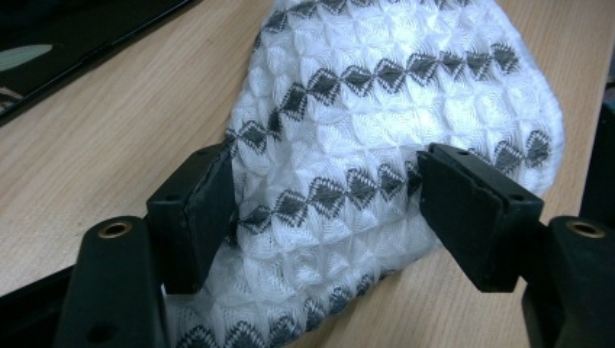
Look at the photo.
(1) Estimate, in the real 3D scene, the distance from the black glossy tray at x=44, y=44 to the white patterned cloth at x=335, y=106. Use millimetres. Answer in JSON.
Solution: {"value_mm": 109}
